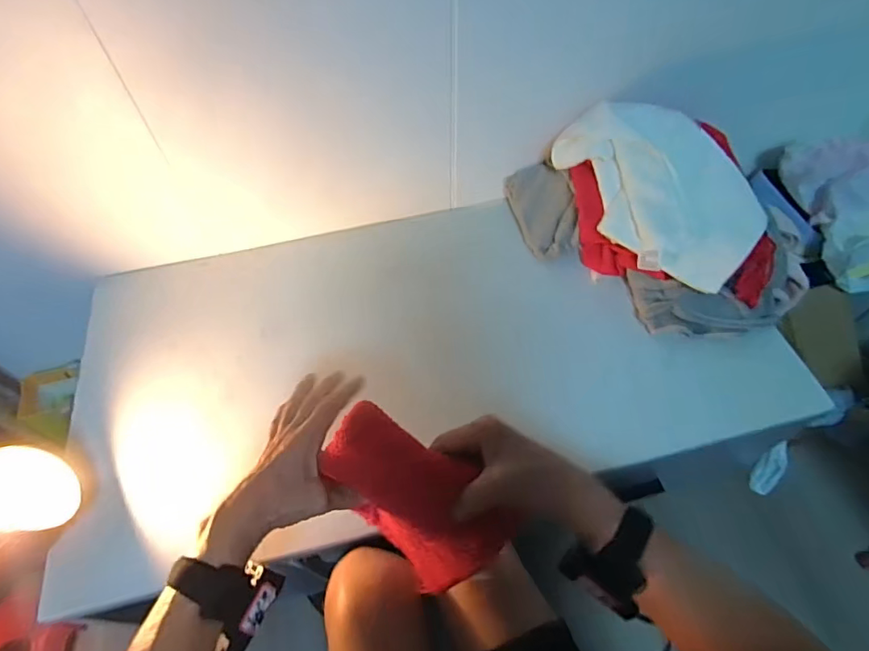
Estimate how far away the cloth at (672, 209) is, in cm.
68.4
